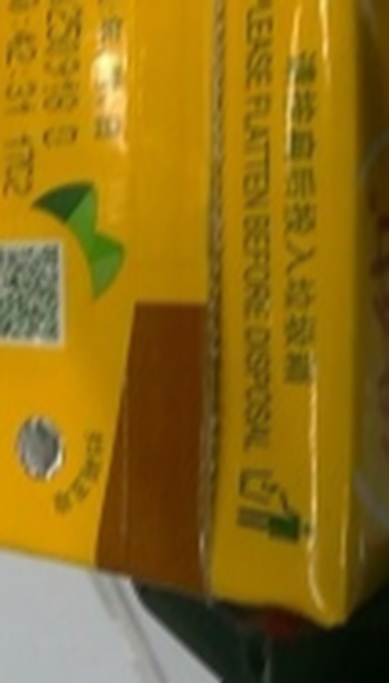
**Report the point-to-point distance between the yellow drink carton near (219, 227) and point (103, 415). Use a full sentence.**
The yellow drink carton near (219, 227) and point (103, 415) sit about 0.8 inches from each other.

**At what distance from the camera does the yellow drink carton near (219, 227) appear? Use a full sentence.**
The yellow drink carton near (219, 227) appears at a camera distance of 2.7 inches.

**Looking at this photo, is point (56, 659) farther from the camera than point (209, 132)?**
Yes.

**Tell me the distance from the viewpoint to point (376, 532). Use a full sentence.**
Seen from the camera, point (376, 532) lies at a depth of 2.8 inches.

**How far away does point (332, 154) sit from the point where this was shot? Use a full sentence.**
The z-distance from the camera to point (332, 154) is 2.5 inches.

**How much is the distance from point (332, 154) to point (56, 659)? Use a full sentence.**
As the crow flies, point (332, 154) to point (56, 659) is 8.2 inches.

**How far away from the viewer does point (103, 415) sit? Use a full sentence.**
Judging by eye, point (103, 415) is 3.0 inches from the camera.

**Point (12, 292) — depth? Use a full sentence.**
The camera depth at point (12, 292) is 3.2 inches.

